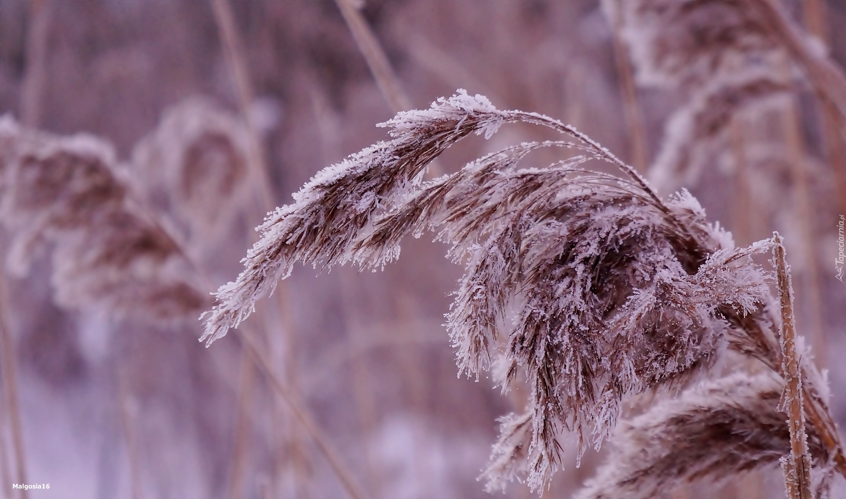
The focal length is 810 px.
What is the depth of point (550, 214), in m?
0.259
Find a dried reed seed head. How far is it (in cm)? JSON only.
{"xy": [347, 202], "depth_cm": 24.2}
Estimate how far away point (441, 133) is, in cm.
25.1
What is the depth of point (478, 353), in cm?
24.4
